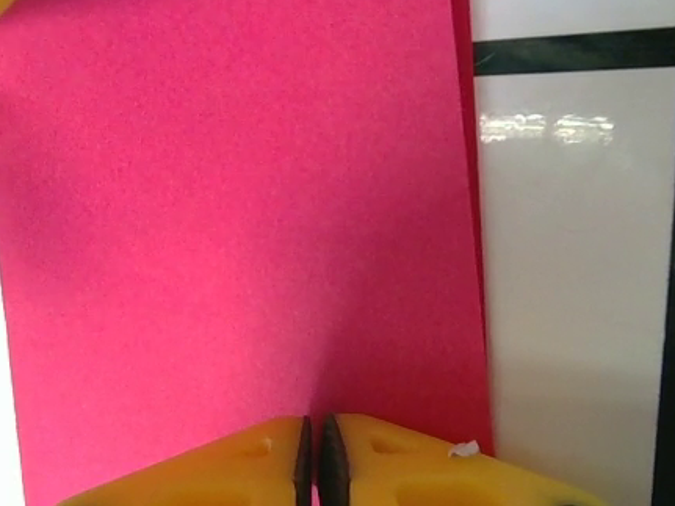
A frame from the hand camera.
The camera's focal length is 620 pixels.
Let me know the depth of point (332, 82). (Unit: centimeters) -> roughly 7.9 centimeters
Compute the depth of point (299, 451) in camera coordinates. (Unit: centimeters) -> roughly 7.8 centimeters
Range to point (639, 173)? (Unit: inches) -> roughly 2.6 inches
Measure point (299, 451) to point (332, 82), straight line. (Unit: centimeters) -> roughly 4.7 centimeters
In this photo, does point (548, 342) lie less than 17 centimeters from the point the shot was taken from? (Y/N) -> Y
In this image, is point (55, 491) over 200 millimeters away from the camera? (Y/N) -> N
